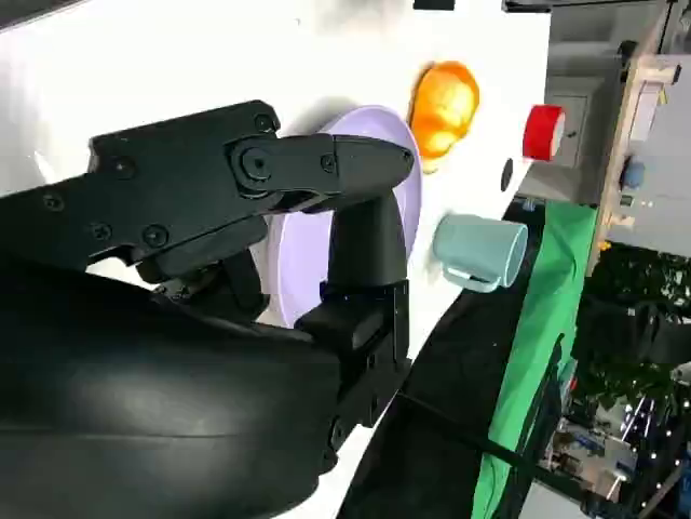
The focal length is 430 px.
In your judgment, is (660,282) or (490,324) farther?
(660,282)

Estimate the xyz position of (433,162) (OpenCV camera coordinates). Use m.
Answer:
(0.088, -0.101, 0.427)

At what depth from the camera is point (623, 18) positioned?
1.932 meters

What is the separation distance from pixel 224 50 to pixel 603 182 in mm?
2243

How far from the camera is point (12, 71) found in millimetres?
153

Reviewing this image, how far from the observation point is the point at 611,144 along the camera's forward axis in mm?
1844

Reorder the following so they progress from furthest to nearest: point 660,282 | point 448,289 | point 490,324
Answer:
point 660,282 > point 490,324 > point 448,289

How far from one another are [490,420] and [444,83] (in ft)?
2.294

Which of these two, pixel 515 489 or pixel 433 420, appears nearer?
pixel 433 420

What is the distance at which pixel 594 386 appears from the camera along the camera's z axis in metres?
3.866

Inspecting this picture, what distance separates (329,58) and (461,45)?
0.229 metres

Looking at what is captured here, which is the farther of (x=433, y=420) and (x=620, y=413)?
(x=620, y=413)

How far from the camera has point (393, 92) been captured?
366 mm

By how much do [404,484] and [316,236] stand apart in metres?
0.664

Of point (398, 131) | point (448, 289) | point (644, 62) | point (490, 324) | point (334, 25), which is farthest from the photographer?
point (644, 62)

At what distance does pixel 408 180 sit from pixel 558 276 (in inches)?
32.15

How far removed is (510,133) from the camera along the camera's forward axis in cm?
67.0

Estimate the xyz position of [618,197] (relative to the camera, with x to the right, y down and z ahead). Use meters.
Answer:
(1.427, -0.345, 2.201)

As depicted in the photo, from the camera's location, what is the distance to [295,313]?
1.016ft

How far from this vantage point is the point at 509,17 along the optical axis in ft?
1.759

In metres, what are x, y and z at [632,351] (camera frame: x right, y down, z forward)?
(1.385, 0.431, 2.029)

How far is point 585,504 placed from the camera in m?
0.686

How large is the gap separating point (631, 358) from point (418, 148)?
222.5 centimetres
